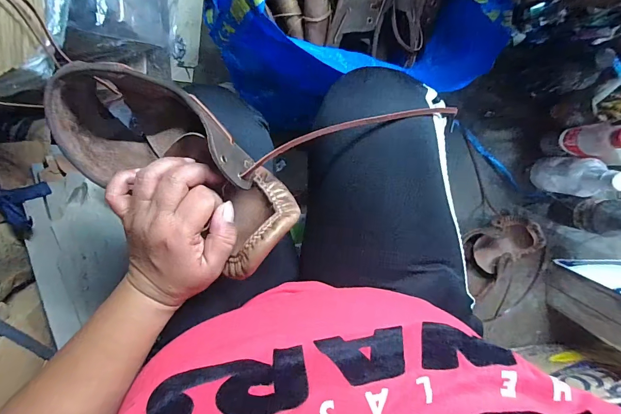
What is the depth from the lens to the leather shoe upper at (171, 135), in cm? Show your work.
Edge pixels: (53, 75), (284, 238)
True size across the line of sight ≈ 24.3 cm
Size in the image = sqrt((284 - 53)^2 + (238 - 75)^2) = 283 px
Focal length ≈ 340 px
Depth = focal length * true size / size in the image = 340 * 24.3 / 283 = 29.2 cm
